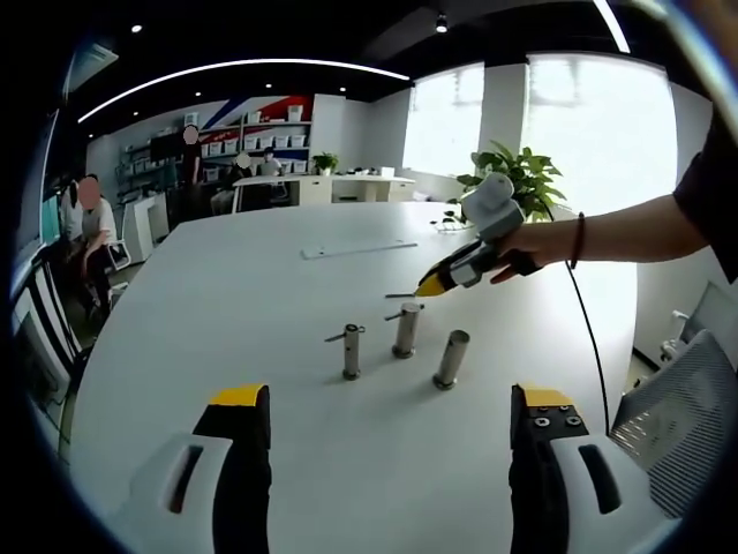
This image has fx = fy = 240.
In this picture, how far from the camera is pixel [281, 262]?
0.472 meters.
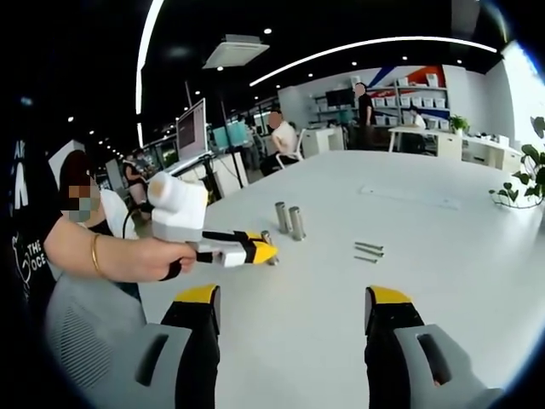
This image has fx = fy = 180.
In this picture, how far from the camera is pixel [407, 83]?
3.217 meters.
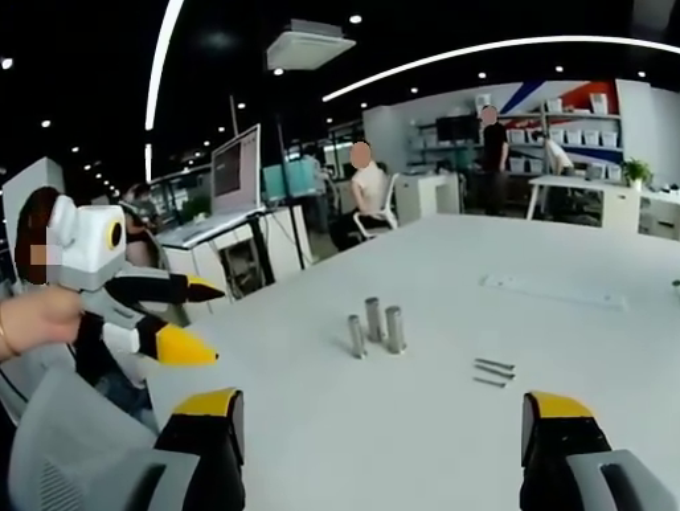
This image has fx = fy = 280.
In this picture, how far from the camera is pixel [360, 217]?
2.583 meters.
